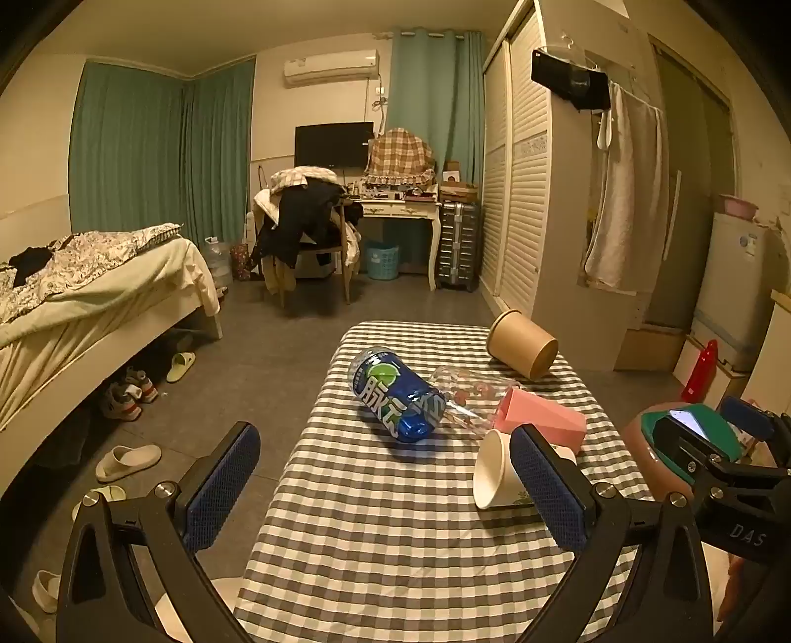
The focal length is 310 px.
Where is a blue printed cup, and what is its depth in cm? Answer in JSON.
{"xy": [396, 396], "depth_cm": 29.9}
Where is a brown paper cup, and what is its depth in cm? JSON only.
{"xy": [524, 346], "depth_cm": 40.5}
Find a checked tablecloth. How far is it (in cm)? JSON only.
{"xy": [396, 520], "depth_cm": 23.0}
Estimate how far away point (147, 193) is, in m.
2.11
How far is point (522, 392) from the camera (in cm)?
29.2
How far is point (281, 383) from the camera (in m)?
1.27
